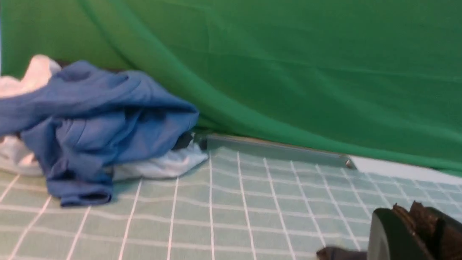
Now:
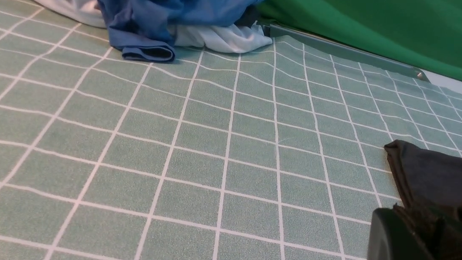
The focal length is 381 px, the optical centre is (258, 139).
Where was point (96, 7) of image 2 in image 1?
[34, 159]
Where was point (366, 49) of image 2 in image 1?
[296, 147]
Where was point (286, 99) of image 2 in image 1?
[222, 219]
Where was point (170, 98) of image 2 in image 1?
[108, 244]
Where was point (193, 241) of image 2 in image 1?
out of view
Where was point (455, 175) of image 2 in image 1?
out of view
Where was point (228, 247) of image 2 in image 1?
out of view
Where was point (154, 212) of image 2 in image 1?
out of view
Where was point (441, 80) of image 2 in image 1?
[368, 164]
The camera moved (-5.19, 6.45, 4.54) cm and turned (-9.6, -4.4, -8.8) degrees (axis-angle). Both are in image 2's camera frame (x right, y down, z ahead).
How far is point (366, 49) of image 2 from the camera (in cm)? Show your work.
In image 1: (296, 147)
Lens distortion: small
Corrected for the turn = (296, 147) rotated by (9.6, 4.4, 8.8) degrees = (330, 91)
Shift in y = 91 − 49 = 42 px
Pixels from centre = 91 − 139 = -48 px
Depth = (focal length × move down − pixels from centre × move ahead) / shift = (381 × 6.45 − (-48) × 4.54) / 42 = (2457.45 − (-217.92)) / 42 = 2675.37 / 42 = 63.7 cm
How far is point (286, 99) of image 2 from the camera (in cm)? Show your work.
In image 1: (222, 219)
Lens distortion: small
Corrected for the turn = (222, 219) rotated by (9.6, 4.4, 8.8) degrees = (245, 150)
Shift in y = 150 − 99 = 51 px
Pixels from centre = 150 − 139 = 11 px
Depth = (focal length × move down − pixels from centre × move ahead) / shift = (381 × 6.45 − 11 × 4.54) / 51 = (2457.45 − 49.94) / 51 = 2407.51 / 51 = 47.2 cm
